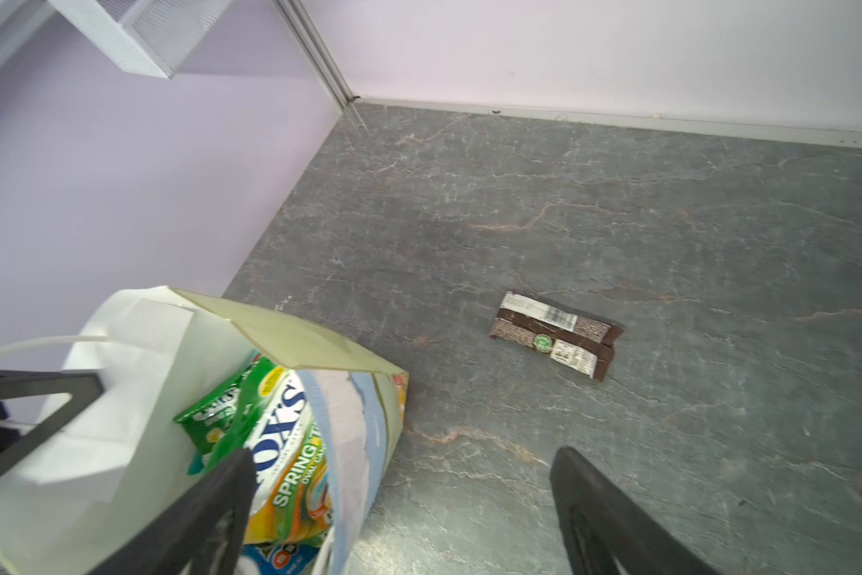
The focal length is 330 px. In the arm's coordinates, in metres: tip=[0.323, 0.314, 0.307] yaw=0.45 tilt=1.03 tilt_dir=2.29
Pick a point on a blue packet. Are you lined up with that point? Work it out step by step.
Blue packet: pixel (279, 558)
Where the gripper would land if lowered vertically: (514, 468)
Error right in the picture ≈ -0.183 m
Error up in the picture ≈ -0.061 m
Picture right, in the arm's axes = (cos(yaw), sin(yaw)) = (cos(0.45), sin(0.45)) = (0.900, 0.435)
Picture up, in the arm's axes = (-sin(yaw), cos(yaw)) = (-0.435, 0.900)
Move = error right × picture right + error up × picture up = -0.183 × (0.900, 0.435) + (-0.061) × (-0.435, 0.900) = (-0.138, -0.135) m
New position = tip + move = (0.323, 0.314) + (-0.138, -0.135) = (0.185, 0.179) m
Distance to move = √((-0.138)² + (-0.135)²) = 0.193 m
Lined up (within 0.02 m)? 0.193 ≥ 0.02, so no
